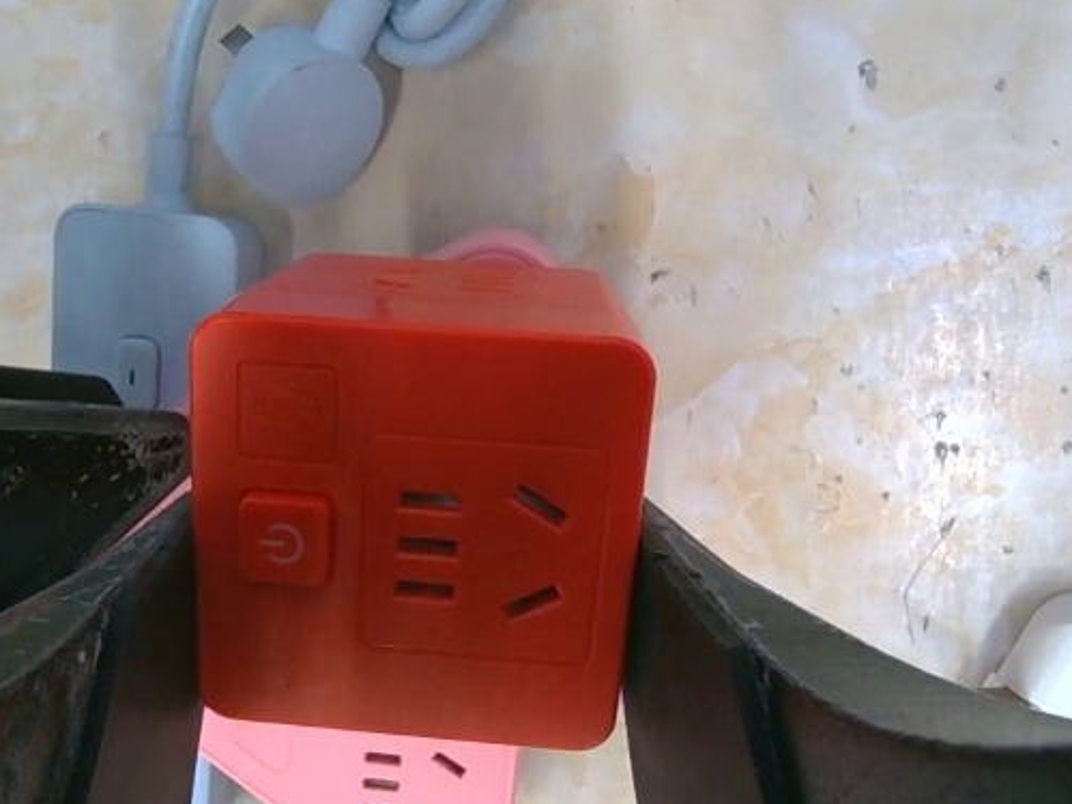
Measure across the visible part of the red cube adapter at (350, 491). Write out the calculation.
True size ≈ 5.7 cm
Opposite edges: (194, 480), (638, 514)
Size in the image = √((638 − 194)² + (514 − 480)²) = 445 px
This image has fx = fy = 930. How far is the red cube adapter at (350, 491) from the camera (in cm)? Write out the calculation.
Depth = focal length × true size / size in the image = 930 × 5.7 / 445 = 11.9 cm
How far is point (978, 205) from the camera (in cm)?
19.5
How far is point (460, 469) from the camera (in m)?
0.12
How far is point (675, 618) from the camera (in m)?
0.11
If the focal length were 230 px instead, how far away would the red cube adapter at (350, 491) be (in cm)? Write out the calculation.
Depth = focal length × true size / size in the image = 230 × 5.7 / 445 = 2.9 cm
